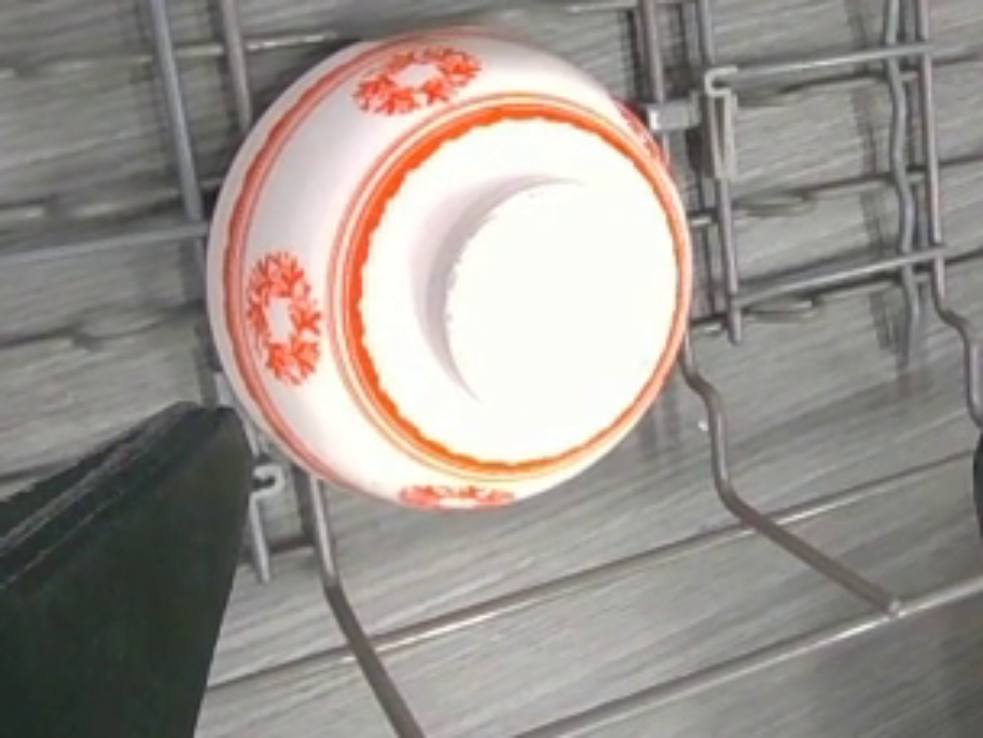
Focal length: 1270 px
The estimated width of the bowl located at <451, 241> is 10.4 centimetres.
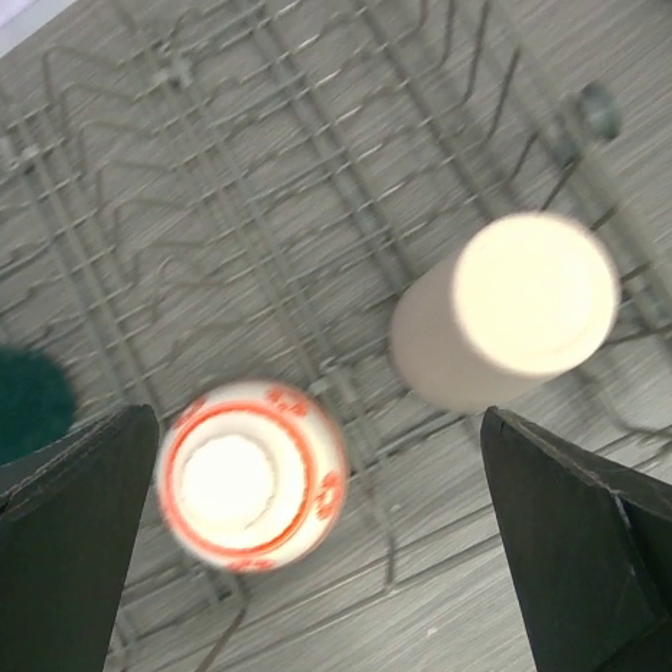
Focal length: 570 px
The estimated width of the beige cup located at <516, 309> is 5.6 centimetres.
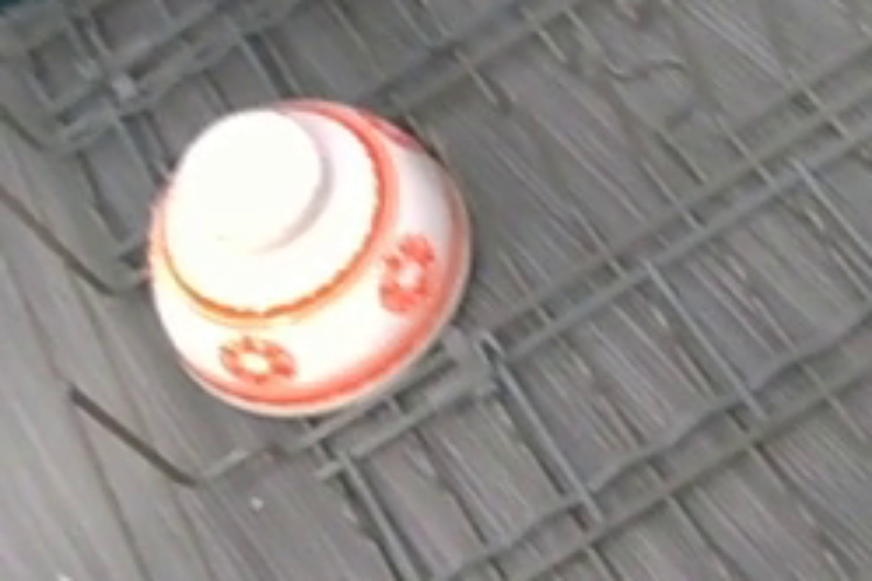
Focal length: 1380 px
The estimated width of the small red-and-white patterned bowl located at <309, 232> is 10.4 centimetres.
